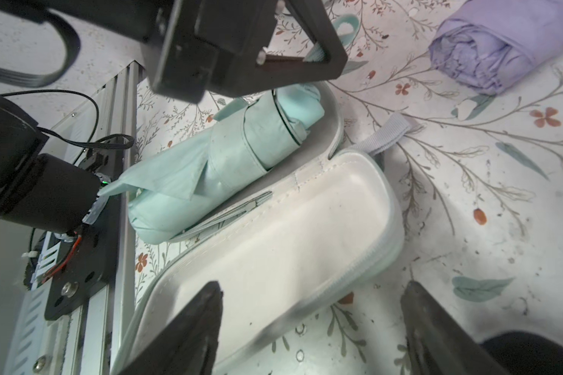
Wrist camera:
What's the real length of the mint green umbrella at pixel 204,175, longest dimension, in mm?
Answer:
161 mm
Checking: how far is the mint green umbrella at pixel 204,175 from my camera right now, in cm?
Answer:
18.1 cm
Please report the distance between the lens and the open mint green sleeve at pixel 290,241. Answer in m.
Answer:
0.165 m
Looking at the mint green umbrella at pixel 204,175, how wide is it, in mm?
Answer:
50 mm
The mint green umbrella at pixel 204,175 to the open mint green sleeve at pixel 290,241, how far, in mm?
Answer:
76 mm
